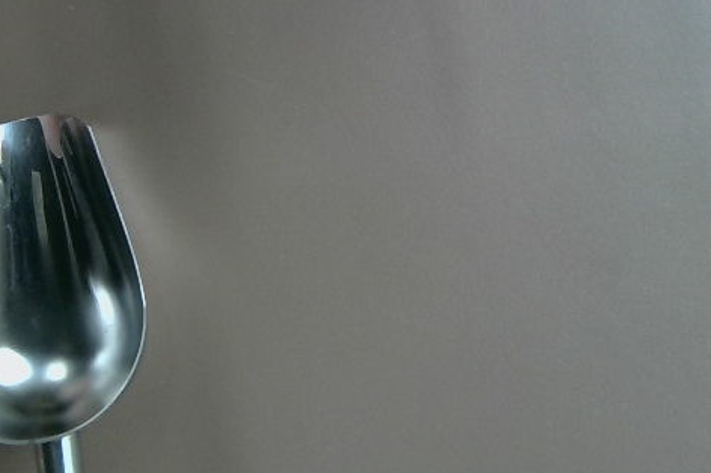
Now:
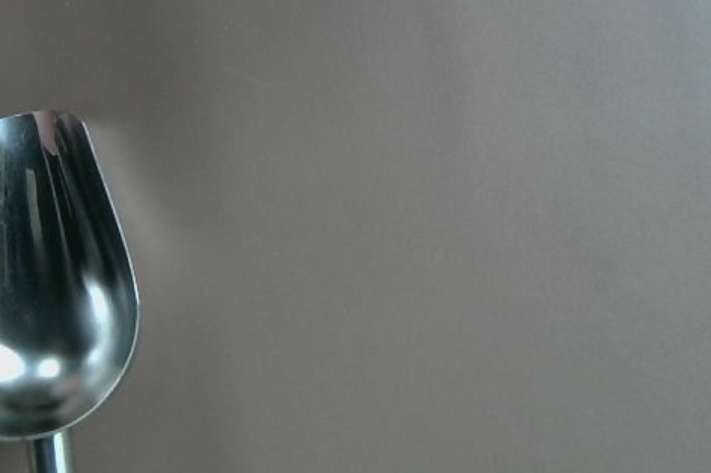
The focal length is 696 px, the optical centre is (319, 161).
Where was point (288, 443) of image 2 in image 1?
[295, 445]
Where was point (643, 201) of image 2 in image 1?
[648, 201]
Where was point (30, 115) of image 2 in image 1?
[36, 119]
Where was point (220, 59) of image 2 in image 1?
[225, 62]
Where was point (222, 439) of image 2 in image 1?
[228, 440]
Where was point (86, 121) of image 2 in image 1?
[91, 124]
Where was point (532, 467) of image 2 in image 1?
[538, 467]
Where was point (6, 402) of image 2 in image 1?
[14, 406]
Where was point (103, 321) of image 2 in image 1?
[110, 324]
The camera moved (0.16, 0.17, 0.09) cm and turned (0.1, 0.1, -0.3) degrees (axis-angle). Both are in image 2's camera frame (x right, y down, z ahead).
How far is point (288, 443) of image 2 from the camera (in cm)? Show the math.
Same point in image 1: (295, 445)
Lens distortion: small
Corrected for the turn = (295, 445) rotated by (-0.1, -0.1, 0.3) degrees = (292, 446)
Shift in x = 292 - 288 = 4 px, too small to triangulate
Depth ~ 34.8 cm
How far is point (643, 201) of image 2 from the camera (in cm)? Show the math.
Same point in image 1: (648, 201)
Lens distortion: small
Corrected for the turn = (648, 201) rotated by (-0.1, -0.1, 0.3) degrees = (646, 204)
Shift in x = 646 - 643 = 3 px, too small to triangulate
Depth ~ 35.7 cm
